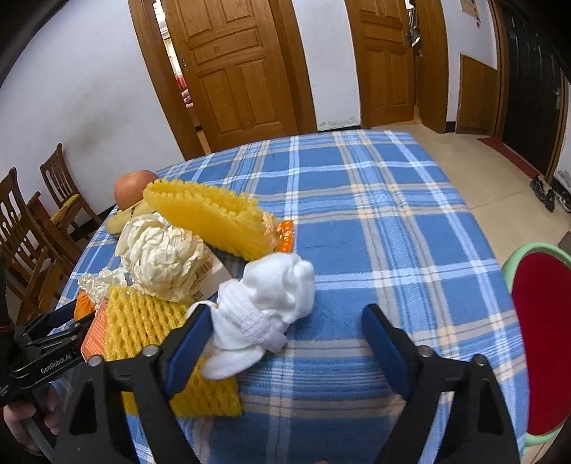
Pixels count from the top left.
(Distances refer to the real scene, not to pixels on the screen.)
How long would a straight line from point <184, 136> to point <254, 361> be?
About 1604 millimetres apart.
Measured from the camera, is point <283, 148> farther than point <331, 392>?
yes
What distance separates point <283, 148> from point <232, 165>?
Approximately 80 millimetres.
